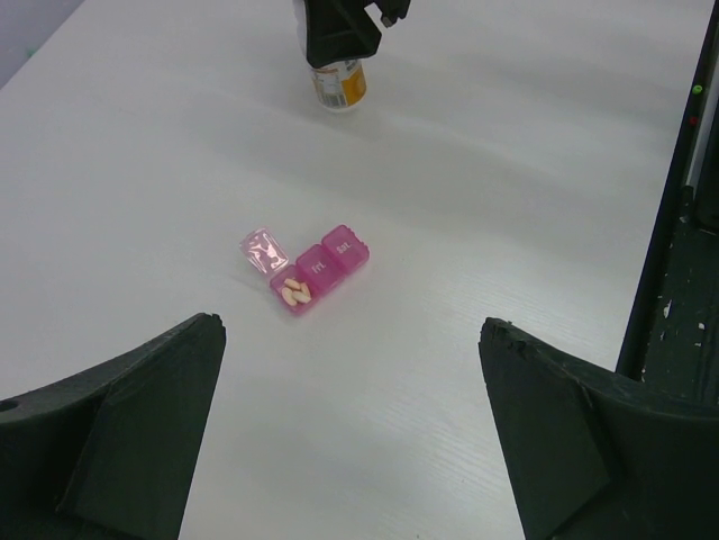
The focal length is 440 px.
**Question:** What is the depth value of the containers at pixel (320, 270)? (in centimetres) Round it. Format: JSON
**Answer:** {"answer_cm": 38}

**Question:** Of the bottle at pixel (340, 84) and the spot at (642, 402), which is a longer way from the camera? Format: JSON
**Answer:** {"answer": "bottle at pixel (340, 84)"}

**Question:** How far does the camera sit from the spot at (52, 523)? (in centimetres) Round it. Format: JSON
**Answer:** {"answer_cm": 7}

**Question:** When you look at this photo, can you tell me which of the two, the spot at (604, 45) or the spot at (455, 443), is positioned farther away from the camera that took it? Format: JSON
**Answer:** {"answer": "spot at (604, 45)"}

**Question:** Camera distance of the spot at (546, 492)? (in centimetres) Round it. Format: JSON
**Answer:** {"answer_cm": 10}

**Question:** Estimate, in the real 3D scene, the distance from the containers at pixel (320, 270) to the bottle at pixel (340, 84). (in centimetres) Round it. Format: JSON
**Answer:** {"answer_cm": 19}

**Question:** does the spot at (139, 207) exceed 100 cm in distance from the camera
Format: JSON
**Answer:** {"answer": false}

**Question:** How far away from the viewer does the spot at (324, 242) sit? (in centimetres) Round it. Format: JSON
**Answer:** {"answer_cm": 39}

